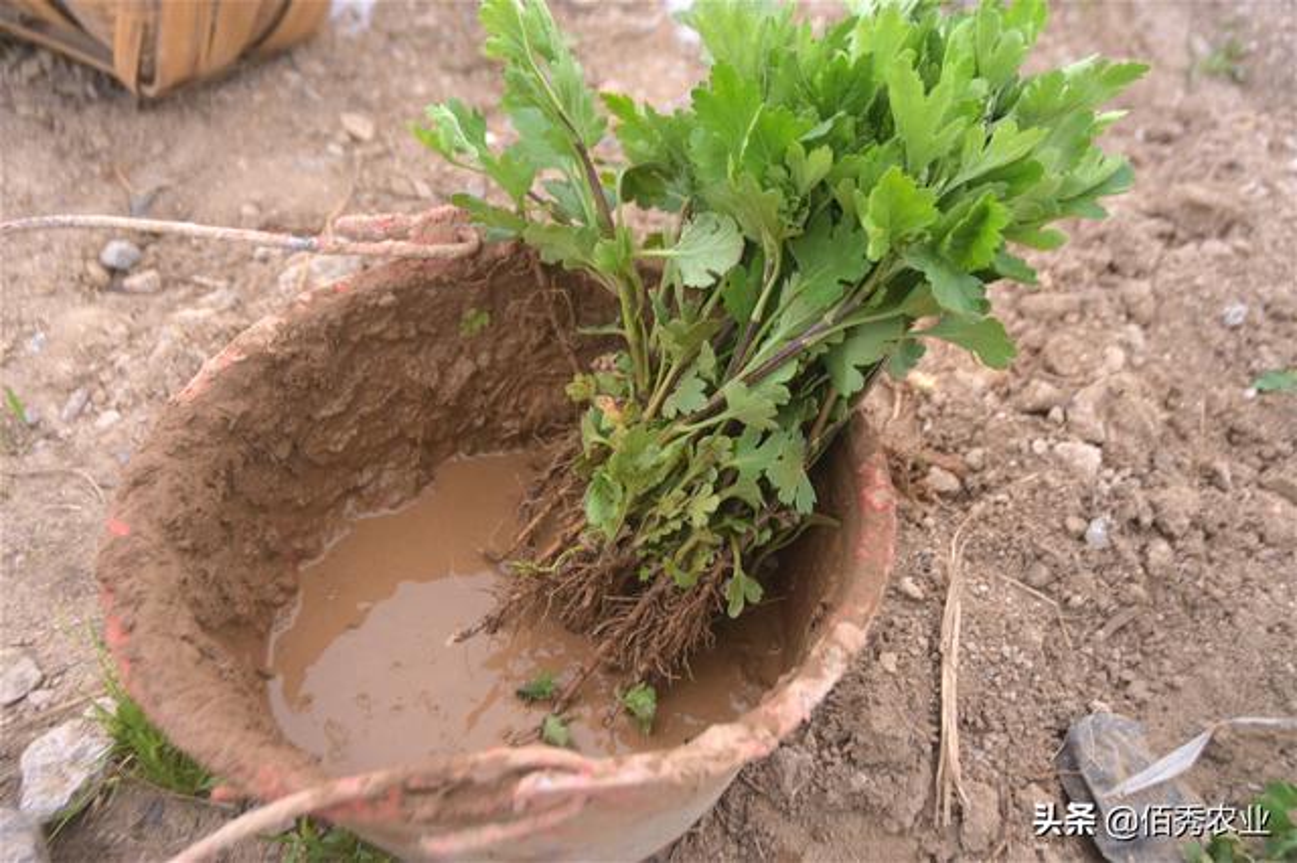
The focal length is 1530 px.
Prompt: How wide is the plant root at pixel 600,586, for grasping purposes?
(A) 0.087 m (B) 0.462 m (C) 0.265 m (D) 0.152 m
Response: A

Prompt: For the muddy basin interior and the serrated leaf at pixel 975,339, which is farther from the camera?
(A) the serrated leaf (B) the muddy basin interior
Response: B

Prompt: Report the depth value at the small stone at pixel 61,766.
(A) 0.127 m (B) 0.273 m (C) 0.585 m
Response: C

